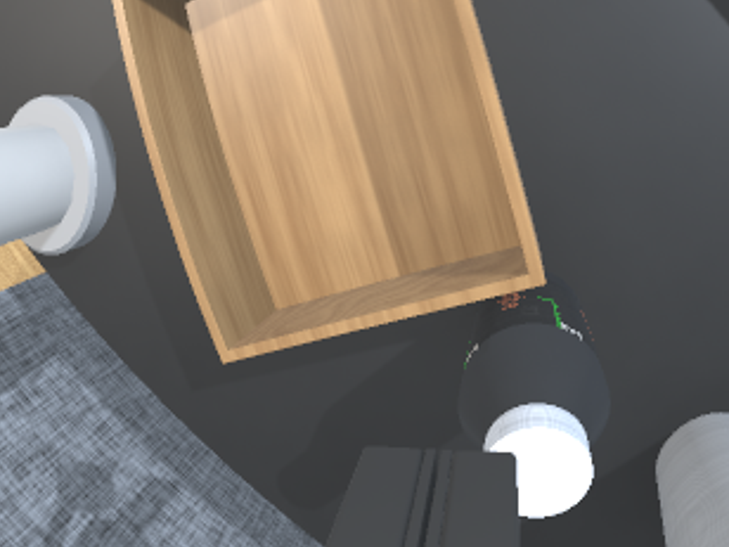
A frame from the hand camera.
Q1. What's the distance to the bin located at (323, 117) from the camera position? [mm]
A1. 247

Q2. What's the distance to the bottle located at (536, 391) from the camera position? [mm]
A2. 147

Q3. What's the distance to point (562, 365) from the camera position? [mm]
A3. 154

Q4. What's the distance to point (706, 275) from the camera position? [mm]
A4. 219

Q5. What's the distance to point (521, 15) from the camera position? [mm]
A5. 215

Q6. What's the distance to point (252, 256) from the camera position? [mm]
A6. 268

